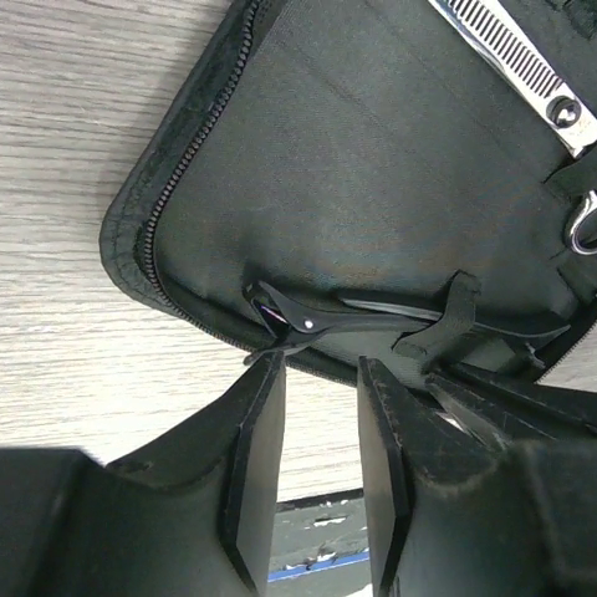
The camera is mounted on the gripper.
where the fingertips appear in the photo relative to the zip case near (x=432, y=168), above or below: below
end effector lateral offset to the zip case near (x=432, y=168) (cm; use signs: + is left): -3.8
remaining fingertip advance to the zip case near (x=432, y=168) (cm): 6.5
